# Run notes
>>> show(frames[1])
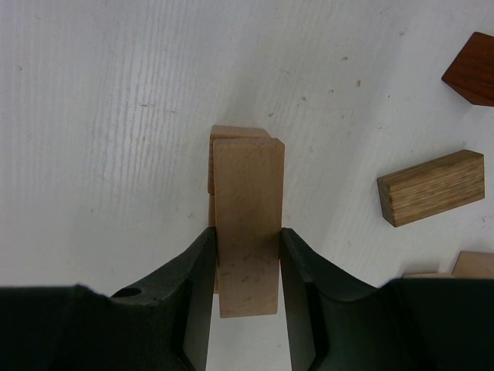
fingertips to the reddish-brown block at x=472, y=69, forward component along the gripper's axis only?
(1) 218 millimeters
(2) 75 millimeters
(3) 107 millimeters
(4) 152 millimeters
2
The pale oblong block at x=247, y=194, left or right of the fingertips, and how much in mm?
1 millimeter to the left
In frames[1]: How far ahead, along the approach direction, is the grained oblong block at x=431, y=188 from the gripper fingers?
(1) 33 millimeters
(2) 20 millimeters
1
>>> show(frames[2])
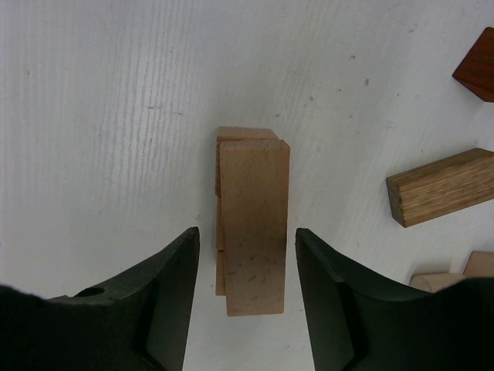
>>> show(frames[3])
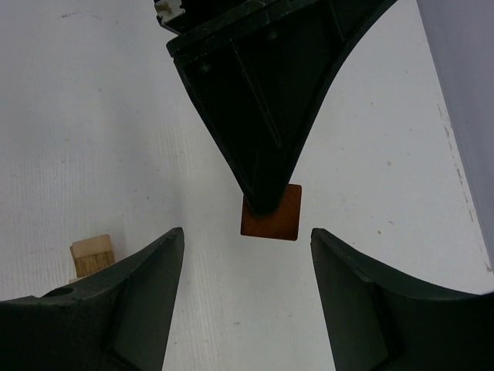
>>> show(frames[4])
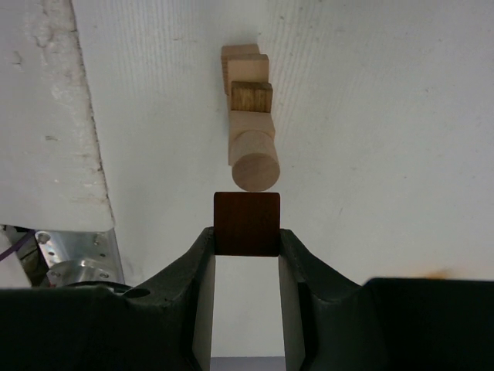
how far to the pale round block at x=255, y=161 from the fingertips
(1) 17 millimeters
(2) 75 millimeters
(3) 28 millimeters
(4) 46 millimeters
4
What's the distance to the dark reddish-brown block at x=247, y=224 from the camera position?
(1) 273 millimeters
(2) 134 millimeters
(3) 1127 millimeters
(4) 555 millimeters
2
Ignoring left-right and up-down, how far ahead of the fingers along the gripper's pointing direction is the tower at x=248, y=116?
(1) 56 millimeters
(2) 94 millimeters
2
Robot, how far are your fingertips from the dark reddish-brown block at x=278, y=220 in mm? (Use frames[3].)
16 millimeters
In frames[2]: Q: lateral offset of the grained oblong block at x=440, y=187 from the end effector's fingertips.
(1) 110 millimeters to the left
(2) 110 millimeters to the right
2
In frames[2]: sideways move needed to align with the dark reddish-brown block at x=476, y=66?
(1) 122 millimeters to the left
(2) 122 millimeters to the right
2
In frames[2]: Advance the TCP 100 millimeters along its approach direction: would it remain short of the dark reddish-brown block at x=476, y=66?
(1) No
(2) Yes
1
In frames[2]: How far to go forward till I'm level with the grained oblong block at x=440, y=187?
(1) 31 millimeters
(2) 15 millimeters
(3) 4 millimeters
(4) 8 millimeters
1
